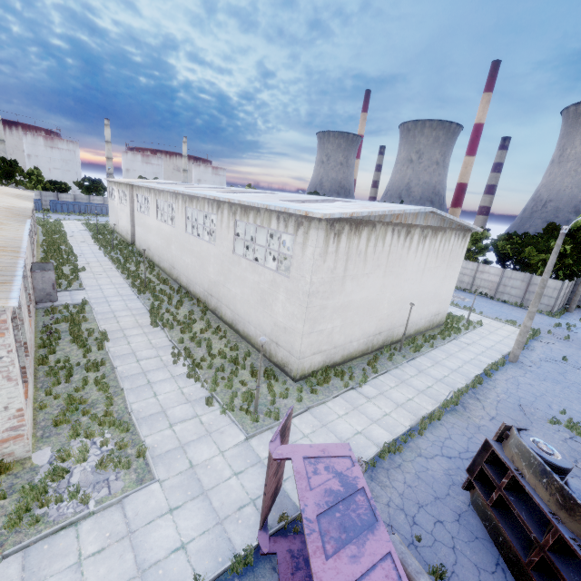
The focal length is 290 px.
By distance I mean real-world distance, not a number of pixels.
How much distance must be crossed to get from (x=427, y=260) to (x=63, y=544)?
2044 centimetres

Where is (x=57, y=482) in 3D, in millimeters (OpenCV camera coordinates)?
(-6644, 5479, 8289)

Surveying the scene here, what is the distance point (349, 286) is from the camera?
576 inches

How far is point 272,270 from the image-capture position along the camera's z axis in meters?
14.9

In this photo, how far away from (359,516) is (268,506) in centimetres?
344

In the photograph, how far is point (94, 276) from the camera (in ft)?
83.9

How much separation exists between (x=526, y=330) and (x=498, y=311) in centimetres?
1358

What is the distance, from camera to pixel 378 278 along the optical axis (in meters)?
16.0

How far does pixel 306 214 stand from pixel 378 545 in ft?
33.5

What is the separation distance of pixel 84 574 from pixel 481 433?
14.1 metres

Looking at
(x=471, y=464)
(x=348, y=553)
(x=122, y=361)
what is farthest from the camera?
(x=122, y=361)

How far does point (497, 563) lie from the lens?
7.71 m

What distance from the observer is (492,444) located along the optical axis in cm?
875

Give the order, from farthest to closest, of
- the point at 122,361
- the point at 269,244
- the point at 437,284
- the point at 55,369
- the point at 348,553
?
the point at 269,244 > the point at 437,284 > the point at 122,361 > the point at 55,369 > the point at 348,553

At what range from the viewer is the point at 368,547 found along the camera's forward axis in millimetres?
4824

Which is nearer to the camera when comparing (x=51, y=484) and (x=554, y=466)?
(x=554, y=466)

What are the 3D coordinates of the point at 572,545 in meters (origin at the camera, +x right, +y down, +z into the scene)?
(6.00, 5.42, 6.19)

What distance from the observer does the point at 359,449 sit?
10766 mm

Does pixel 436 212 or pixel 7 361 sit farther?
pixel 436 212

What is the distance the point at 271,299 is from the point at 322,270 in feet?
11.3

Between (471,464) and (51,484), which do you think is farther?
(471,464)

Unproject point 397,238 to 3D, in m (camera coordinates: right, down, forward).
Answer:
(5.87, -2.87, 15.98)

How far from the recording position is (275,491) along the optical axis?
8203 millimetres
